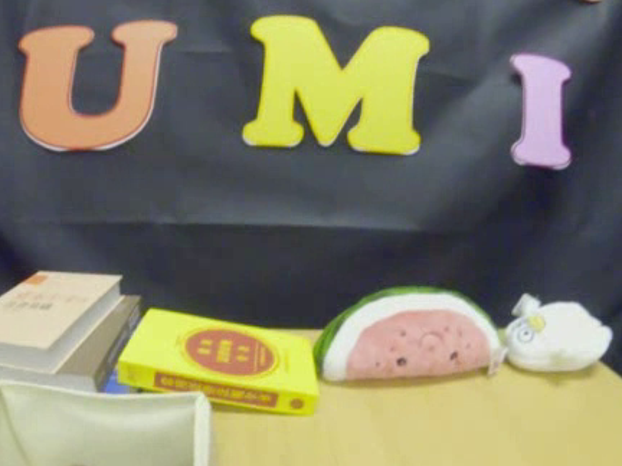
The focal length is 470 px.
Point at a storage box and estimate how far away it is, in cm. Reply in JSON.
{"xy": [35, 430], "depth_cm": 32.5}
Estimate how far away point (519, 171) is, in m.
0.929
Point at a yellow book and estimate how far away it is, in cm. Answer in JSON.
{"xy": [246, 366], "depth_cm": 60.2}
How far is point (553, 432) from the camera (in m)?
0.577
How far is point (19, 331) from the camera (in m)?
0.490
